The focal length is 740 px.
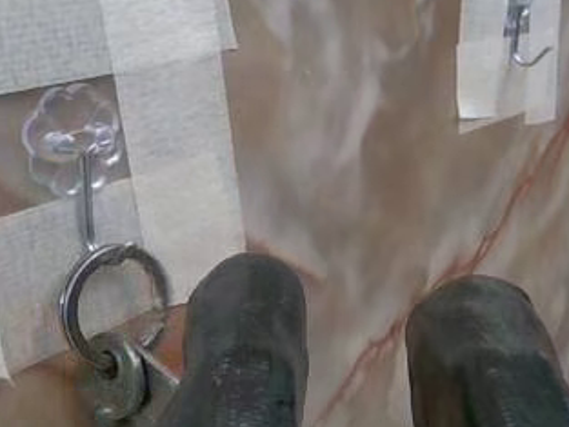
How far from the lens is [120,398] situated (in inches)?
6.49

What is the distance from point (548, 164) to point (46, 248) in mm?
268

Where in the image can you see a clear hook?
(75,140)

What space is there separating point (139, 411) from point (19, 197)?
0.06 metres

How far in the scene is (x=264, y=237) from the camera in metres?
0.20

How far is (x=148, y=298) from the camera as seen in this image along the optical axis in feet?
0.56

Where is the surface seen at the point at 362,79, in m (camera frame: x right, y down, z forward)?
(0.024, -0.040, 0.224)

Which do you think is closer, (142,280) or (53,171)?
(53,171)

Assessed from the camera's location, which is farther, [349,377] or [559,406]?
[349,377]

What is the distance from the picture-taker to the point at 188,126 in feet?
0.56

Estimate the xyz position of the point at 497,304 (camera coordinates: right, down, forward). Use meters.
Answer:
(0.027, 0.012, 0.094)

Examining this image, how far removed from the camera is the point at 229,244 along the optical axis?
0.625 ft

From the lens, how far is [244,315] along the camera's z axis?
90mm

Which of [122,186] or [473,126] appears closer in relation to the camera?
[122,186]

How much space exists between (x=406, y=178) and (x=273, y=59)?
82 mm

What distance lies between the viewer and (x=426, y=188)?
266mm

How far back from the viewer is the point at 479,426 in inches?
2.63
